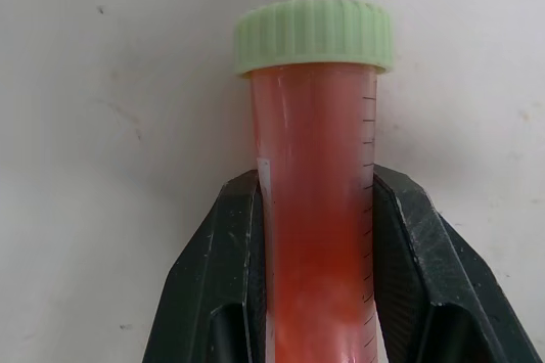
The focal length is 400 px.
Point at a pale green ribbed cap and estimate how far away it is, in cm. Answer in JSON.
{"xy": [306, 31], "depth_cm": 7.3}
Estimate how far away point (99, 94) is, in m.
0.098
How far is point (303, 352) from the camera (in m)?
0.082
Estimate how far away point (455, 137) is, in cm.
10.6
